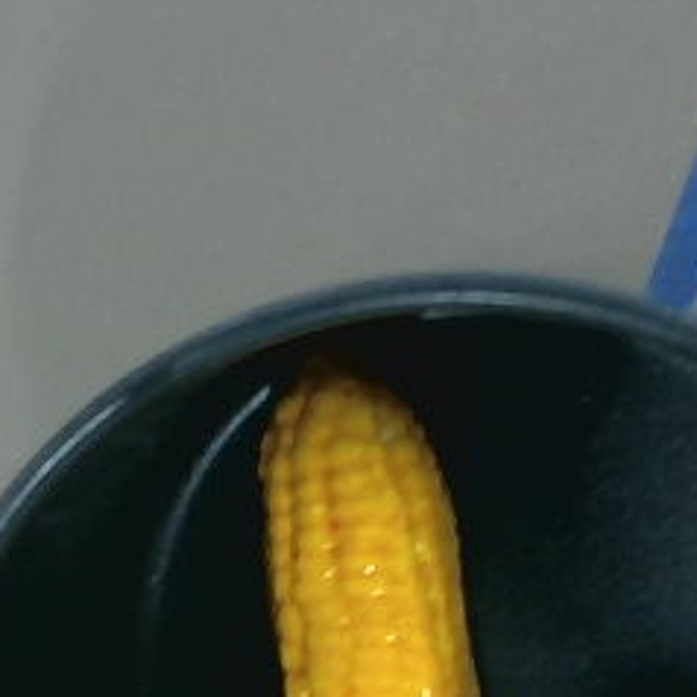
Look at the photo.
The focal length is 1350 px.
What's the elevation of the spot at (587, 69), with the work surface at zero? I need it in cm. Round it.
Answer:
0 cm
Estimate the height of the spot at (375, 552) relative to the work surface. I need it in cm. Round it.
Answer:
4 cm
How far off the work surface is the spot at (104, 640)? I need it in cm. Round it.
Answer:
2 cm
